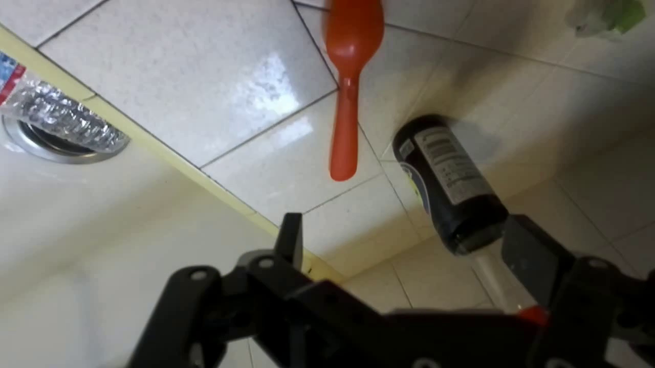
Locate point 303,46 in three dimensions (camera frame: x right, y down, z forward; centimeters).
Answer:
(-1.5, -7.6, 20.5)

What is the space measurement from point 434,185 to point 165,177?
0.370 meters

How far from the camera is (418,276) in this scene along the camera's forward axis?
45.9 cm

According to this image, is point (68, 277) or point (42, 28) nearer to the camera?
point (42, 28)

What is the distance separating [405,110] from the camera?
0.888 ft

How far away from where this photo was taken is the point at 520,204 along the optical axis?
452 mm

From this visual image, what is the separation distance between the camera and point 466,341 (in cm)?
8.6

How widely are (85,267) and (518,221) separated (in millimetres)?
608

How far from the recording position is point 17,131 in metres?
0.375

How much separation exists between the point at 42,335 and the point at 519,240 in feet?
2.208

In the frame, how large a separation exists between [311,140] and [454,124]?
12.2 centimetres

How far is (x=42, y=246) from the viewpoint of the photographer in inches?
20.25

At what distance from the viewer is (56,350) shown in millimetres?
537

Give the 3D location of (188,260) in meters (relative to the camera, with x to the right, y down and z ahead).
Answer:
(-0.197, 0.104, 0.522)

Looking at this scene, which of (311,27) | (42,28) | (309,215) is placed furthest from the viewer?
(309,215)

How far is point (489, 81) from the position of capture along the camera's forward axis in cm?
27.7

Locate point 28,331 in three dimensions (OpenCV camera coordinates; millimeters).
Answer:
(-452, 220, 564)

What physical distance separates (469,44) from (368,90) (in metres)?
0.072

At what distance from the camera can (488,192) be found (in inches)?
9.61

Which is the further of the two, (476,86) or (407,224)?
(407,224)

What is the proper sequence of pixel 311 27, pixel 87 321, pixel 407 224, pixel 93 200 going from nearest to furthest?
1. pixel 311 27
2. pixel 407 224
3. pixel 93 200
4. pixel 87 321

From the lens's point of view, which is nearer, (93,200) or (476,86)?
(476,86)

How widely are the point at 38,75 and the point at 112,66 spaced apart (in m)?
0.032
